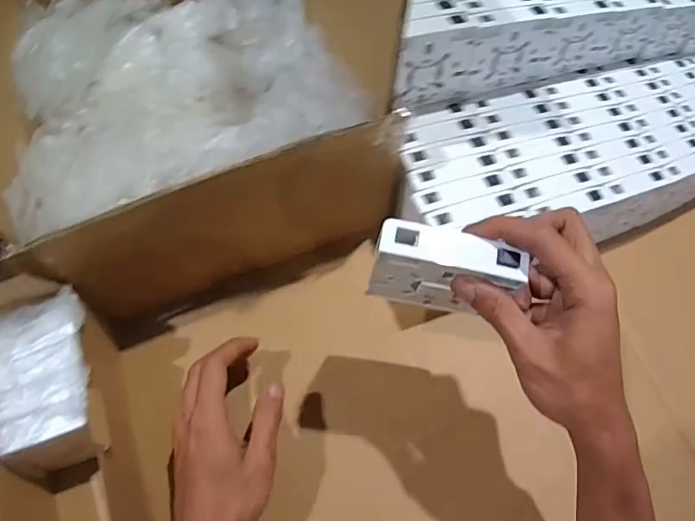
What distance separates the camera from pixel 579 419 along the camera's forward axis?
0.26m

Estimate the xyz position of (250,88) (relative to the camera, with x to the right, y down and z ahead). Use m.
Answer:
(-0.097, -0.171, 0.495)

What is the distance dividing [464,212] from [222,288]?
0.22 metres

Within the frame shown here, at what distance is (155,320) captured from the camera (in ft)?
1.44

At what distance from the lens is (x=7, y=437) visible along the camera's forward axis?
0.29 meters

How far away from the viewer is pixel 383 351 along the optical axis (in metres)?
0.47

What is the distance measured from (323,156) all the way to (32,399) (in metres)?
0.26

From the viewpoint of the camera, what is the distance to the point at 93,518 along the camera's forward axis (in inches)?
14.13

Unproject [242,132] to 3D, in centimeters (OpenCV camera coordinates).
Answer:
(-8.2, -10.1, 39.9)

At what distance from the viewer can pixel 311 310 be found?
45.9 centimetres

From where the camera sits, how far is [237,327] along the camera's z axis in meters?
0.44

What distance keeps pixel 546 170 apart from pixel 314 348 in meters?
0.26

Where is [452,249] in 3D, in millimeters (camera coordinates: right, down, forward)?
(57, -6, 285)

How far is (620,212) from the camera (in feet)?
1.52

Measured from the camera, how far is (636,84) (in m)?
0.51

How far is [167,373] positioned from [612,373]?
1.110 ft
